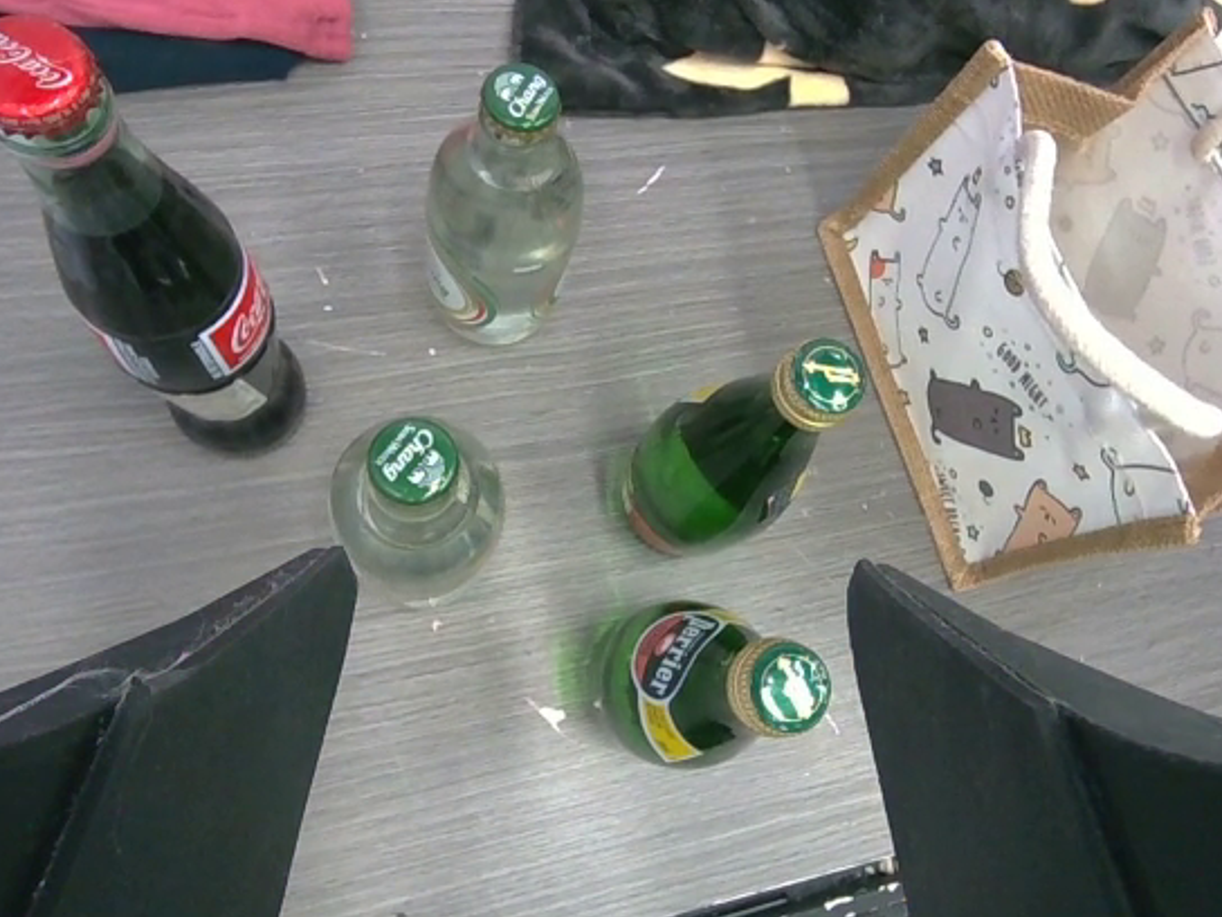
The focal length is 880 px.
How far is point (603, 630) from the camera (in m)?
0.431
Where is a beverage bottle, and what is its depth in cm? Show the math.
Pixel: (153, 266)
Edges: (61, 278), (195, 189)
Span in pixels = sqrt((195 - 61)^2 + (278 - 189)^2) = 161 px
Real span ≈ 4.6 cm
Depth = focal length * real span / span in pixels = 880 * 4.6 / 161 = 25.1 cm
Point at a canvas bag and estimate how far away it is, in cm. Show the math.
Pixel: (1023, 295)
Edges: (1068, 80), (1130, 546)
Span in pixels = sqrt((1130 - 1068)^2 + (546 - 80)^2) = 470 px
Real span ≈ 19.8 cm
Depth = focal length * real span / span in pixels = 880 * 19.8 / 470 = 37.1 cm
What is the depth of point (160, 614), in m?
0.395
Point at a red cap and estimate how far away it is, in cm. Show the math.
Pixel: (30, 79)
Edges: (28, 16), (28, 133)
Span in pixels = 133 - 16 = 117 px
Real span ≈ 2.6 cm
Depth = focal length * real span / span in pixels = 880 * 2.6 / 117 = 19.6 cm
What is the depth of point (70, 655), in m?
0.384
